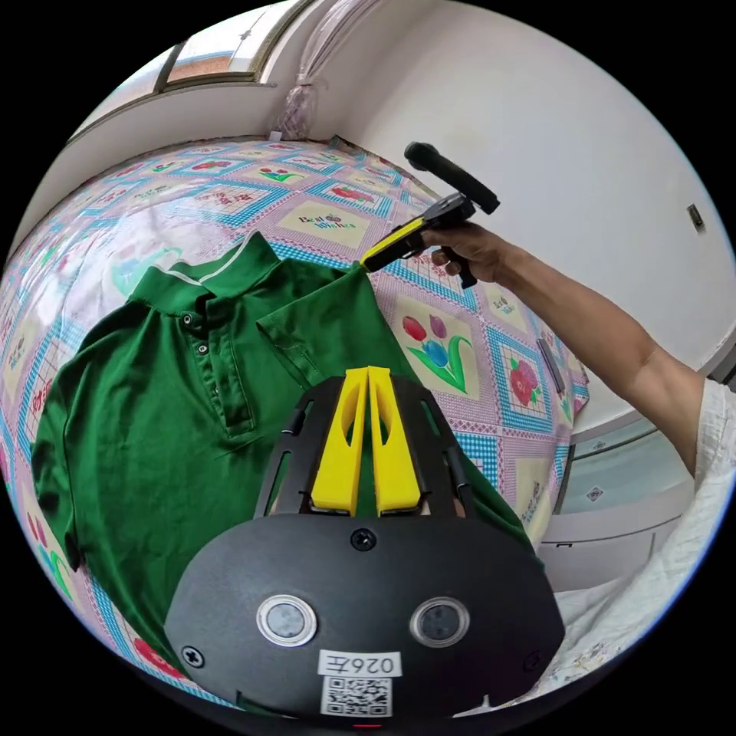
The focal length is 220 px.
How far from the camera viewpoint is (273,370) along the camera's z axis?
0.284m

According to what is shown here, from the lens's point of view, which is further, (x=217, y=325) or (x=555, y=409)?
(x=555, y=409)

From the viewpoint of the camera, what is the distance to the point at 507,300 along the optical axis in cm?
75.8

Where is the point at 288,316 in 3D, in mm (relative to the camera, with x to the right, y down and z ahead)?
(-126, -89, 311)

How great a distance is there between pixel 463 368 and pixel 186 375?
50.3 cm

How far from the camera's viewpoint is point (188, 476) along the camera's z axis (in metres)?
0.179

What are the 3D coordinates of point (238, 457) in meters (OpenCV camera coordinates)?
(-0.157, 0.099, 0.216)

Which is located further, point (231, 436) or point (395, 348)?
point (395, 348)

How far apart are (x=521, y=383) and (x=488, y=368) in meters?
0.159

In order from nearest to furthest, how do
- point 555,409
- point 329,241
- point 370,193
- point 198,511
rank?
point 198,511 → point 329,241 → point 555,409 → point 370,193

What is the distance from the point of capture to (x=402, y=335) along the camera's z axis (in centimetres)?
41.5

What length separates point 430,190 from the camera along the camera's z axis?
1.059 metres

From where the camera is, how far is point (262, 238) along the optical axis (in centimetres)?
32.3

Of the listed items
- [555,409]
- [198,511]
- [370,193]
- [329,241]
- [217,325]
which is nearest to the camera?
[198,511]

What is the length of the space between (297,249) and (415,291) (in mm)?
297

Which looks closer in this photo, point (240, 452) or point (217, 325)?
point (240, 452)

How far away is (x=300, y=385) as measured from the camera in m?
0.292

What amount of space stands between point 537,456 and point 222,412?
69.7cm

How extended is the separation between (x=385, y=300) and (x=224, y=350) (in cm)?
32.5

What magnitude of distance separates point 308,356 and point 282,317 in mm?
78

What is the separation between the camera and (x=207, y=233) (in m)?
0.345

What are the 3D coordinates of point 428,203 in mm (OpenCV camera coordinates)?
(344, -998, 1001)

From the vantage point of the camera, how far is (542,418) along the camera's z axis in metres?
0.526
